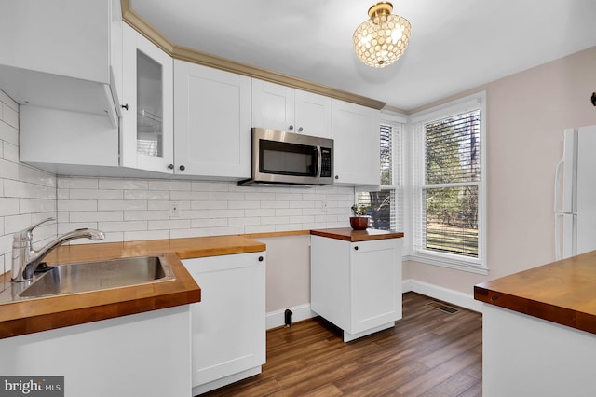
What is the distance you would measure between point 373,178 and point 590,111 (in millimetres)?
1754

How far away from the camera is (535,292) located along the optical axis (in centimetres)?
79

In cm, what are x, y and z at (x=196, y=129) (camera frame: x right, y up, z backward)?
(-71, 49, -190)

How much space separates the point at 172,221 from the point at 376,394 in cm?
185

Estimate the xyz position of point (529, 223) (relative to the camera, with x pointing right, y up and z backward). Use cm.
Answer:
(214, -23, -249)

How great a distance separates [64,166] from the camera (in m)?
1.41

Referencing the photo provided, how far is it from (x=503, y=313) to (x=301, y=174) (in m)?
1.72

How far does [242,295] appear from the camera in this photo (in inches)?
68.6

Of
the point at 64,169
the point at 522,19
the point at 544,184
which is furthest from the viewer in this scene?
the point at 544,184

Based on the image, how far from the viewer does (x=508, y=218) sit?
8.67ft

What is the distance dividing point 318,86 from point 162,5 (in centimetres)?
130

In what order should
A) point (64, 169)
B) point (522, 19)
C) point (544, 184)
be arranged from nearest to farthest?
point (64, 169), point (522, 19), point (544, 184)

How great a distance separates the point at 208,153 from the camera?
1.94 metres

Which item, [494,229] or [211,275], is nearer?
[211,275]

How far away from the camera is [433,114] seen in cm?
330

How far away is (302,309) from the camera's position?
2688 mm

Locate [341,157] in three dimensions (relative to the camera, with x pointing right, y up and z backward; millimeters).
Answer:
(419, 401, -2605)

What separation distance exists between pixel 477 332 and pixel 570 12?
252 centimetres

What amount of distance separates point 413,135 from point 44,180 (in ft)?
12.0

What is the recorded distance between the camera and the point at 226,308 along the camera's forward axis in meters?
1.69

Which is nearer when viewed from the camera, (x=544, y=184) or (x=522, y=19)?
(x=522, y=19)

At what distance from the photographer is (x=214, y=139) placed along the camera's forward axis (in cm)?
196
